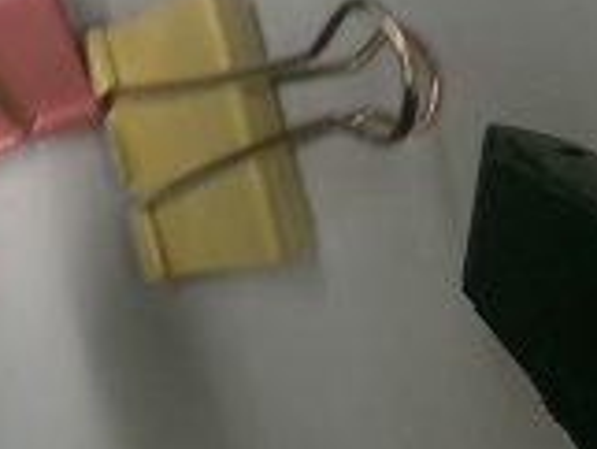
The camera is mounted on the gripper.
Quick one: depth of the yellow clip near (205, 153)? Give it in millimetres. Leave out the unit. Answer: 116
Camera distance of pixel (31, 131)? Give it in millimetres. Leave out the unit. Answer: 122
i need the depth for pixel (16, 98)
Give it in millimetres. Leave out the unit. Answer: 117
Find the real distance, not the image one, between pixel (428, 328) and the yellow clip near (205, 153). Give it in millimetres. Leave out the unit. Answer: 51
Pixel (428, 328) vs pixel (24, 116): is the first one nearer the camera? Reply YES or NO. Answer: NO
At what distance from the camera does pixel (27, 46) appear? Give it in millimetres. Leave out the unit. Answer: 112
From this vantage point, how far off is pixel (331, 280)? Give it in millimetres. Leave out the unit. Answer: 139
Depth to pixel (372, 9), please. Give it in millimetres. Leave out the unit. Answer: 136
